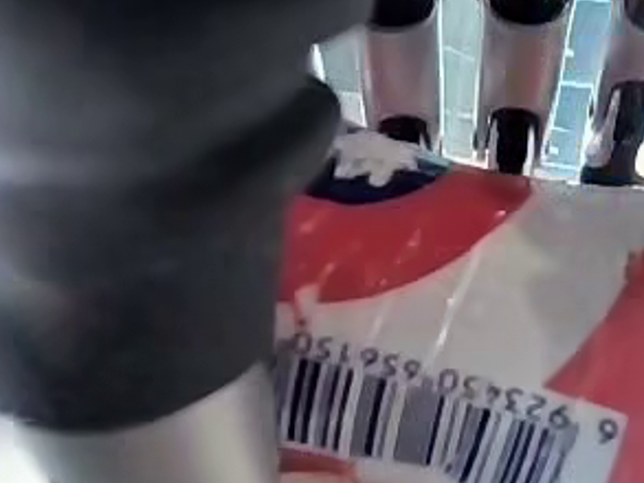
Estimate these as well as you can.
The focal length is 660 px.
Could you estimate how far pixel (324, 385) is from the camera? Answer in a sentence. Its depth is about 98 millimetres.
Note to self: check how much farther pixel (625, 192) is from the camera than pixel (242, 271). Tell me briefly. Around 28 millimetres deeper.
Is it the case that pixel (64, 282) lies farther from the camera than pixel (453, 457)? Reply YES or NO. NO
Along the viewing direction, how far away is pixel (154, 251)? Answer in a sentence. It's about 63 millimetres away.
In three-dimensional space, how far apart are pixel (64, 282) and pixel (625, 192)? Tell me briefly. Looks like 77 millimetres.
Checking: how far is pixel (442, 444) from my camera right now? Answer in a sentence. Its depth is about 90 millimetres.
how far between pixel (453, 457) and pixel (154, 251)
Tell me briefly. Approximately 51 millimetres.
